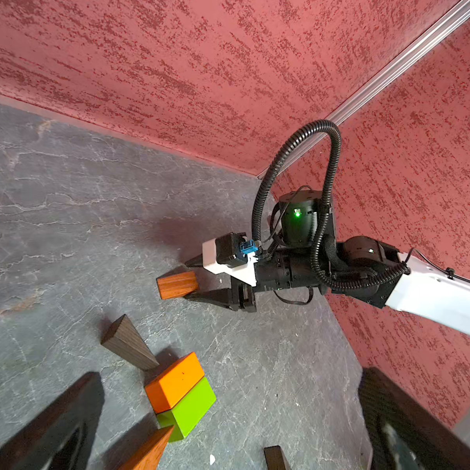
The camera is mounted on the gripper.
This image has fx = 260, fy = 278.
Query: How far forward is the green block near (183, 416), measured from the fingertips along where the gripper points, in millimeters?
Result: about 105 millimeters
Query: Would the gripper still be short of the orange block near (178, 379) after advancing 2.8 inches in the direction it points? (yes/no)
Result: yes
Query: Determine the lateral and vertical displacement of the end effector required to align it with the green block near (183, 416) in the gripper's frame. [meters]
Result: 0.051 meters to the left, 0.201 meters down
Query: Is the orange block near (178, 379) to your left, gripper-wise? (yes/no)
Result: yes
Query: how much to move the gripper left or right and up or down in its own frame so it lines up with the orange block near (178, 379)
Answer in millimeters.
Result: 60 millimeters to the left, 183 millimeters down
